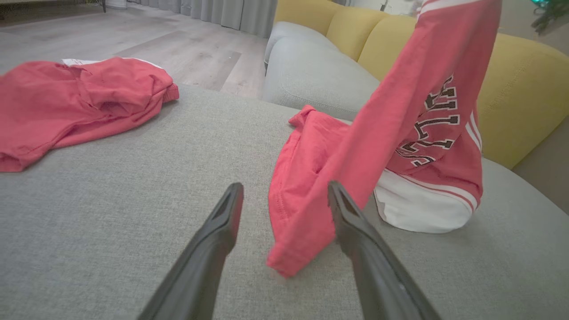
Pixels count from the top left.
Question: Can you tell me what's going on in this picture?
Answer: A two-fingered gripper is in front of red and white clothing lying on a grey surface, with yellow cushions in the background.

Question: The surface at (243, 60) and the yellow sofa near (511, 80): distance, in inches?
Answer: ~75.2 inches.

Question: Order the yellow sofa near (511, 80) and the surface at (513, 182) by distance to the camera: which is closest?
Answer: The surface at (513, 182).

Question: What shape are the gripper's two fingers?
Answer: They are long and narrow, angling inward toward their tips.

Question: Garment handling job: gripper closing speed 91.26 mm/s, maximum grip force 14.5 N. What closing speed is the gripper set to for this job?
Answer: The gripper closing speed is set to 91.26 mm/s.

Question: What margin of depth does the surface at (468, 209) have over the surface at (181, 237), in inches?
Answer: ~2.5 inches.

